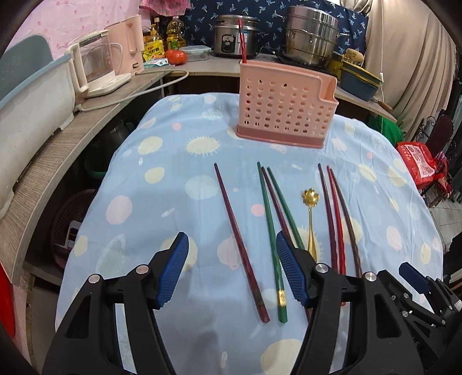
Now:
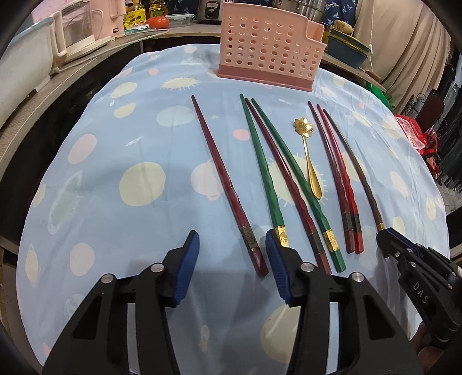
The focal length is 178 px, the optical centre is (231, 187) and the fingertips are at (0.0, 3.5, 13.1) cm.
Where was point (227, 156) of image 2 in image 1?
[245, 231]
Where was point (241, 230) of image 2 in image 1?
[253, 292]
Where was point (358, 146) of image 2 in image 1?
[359, 207]
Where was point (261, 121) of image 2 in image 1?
[274, 193]
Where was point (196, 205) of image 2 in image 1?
[221, 273]
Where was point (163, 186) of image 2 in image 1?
[196, 257]
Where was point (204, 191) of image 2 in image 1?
[227, 262]
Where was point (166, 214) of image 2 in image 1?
[199, 279]
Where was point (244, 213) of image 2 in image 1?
[255, 280]
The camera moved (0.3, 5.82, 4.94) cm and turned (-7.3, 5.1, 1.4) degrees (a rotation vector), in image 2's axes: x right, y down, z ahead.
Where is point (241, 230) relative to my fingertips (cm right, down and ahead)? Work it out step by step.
Same point in image 1: (253, 292)
Lens distortion: too large to triangulate
Estimated depth ≈ 13.3 cm
Right of the camera = (x − centre x) × depth / focal length = (241 − 231) × 13.3 / 178 = 0.7 cm
Down from the camera = (y − centre y) × depth / focal length = (230 − 187) × 13.3 / 178 = 3.2 cm
From the fingertips = (right, down, depth) − fingertips = (0.7, 3.2, 13.3) − (0.0, 3.5, 13.1) = (0.7, -0.3, 0.2) cm
Between the fingers? yes
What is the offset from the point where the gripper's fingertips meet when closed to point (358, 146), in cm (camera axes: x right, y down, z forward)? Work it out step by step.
Same point in image 1: (359, 207)
Lens distortion: too large to triangulate
Estimated depth ≈ 21.1 cm
Right of the camera ≈ 19.0 cm
Down from the camera ≈ -6.0 cm
From the fingertips = (right, down, depth) − fingertips = (19.0, -6.0, 21.1) − (0.0, 3.5, 13.1) = (19.0, -9.5, 8.0) cm
Between the fingers? no
